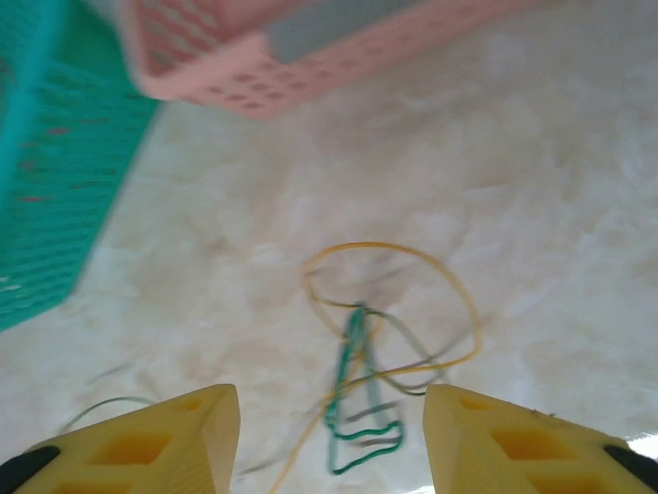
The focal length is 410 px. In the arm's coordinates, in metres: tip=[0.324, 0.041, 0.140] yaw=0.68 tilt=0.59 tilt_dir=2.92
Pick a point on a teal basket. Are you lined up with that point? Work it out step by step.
Teal basket: at (74, 115)
Where the gripper would land: (424, 317)
Gap right in the picture ≈ -0.171 m
Gap up in the picture ≈ 0.107 m
Picture right, in the arm's axes = (cos(yaw), sin(yaw)) = (cos(0.68), sin(0.68)) = (0.778, 0.629)
Picture up, in the arm's axes = (-sin(yaw), cos(yaw)) = (-0.629, 0.778)
Move = gap right × picture right + gap up × picture up = -0.171 × (0.778, 0.629) + 0.107 × (-0.629, 0.778) = (-0.200, -0.024) m
New position = tip + move = (0.324, 0.041) + (-0.200, -0.024) = (0.124, 0.017) m
Length of the move = √((-0.200)² + (-0.024)²) = 0.201 m
Lined up (within 0.02 m)? 0.201 ≥ 0.02, so no
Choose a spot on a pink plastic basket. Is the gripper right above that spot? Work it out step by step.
Pink plastic basket: at (168, 33)
Where the gripper would land: (424, 317)
Gap right in the picture ≈ -0.112 m
Gap up in the picture ≈ 0.142 m
Picture right, in the arm's axes = (cos(yaw), sin(yaw)) = (cos(0.68), sin(0.68)) = (0.778, 0.629)
Picture up, in the arm's axes = (-sin(yaw), cos(yaw)) = (-0.629, 0.778)
Move = gap right × picture right + gap up × picture up = -0.112 × (0.778, 0.629) + 0.142 × (-0.629, 0.778) = (-0.176, 0.040) m
New position = tip + move = (0.324, 0.041) + (-0.176, 0.040) = (0.148, 0.081) m
Length of the move = √((-0.176)² + 0.040²) = 0.180 m
Lined up (within 0.02 m)? 0.180 ≥ 0.02, so no
